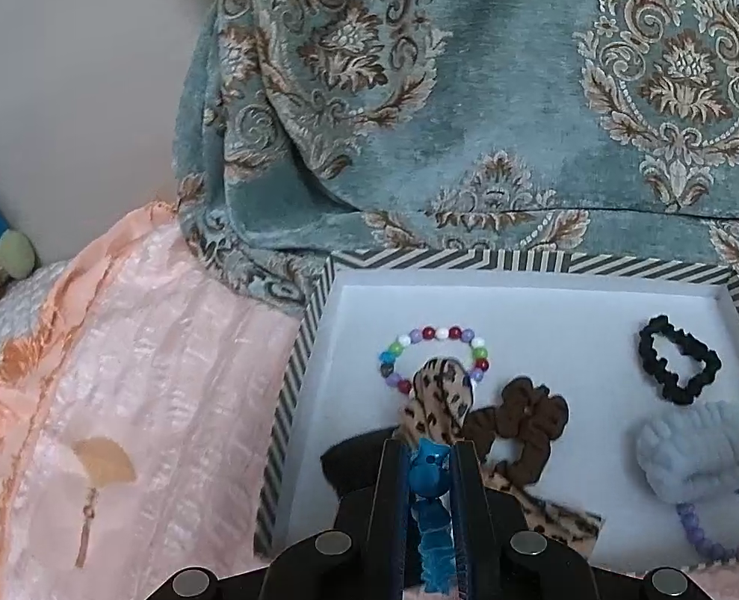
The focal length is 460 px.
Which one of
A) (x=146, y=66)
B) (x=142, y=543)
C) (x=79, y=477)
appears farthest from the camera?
(x=146, y=66)

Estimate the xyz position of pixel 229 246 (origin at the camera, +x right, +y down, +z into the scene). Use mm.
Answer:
(-126, -49, 398)

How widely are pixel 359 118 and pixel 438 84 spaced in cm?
7.9

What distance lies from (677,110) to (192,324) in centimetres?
45.8

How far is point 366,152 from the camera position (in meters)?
0.40

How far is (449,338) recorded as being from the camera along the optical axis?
315 mm

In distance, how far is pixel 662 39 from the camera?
29.3 centimetres

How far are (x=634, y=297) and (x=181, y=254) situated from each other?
40.2cm

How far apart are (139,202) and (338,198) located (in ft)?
0.91

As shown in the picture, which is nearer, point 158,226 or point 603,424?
point 603,424

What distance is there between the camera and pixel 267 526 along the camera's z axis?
216mm

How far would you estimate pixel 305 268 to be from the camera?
382mm

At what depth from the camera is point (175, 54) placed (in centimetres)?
39.1

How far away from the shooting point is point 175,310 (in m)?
0.38

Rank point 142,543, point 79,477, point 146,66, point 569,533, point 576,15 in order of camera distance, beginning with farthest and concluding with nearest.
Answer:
point 146,66
point 576,15
point 79,477
point 142,543
point 569,533

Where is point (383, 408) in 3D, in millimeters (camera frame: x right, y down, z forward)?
(8, 68, 286)

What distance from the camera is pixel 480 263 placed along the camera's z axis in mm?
332

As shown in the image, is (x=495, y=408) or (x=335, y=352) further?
(x=335, y=352)

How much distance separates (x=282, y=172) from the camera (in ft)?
1.27

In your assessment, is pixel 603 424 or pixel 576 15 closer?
pixel 603 424

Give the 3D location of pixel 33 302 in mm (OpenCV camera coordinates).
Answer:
(-442, -10, 486)

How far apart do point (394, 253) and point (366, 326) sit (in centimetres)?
5.7

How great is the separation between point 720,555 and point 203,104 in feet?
1.65
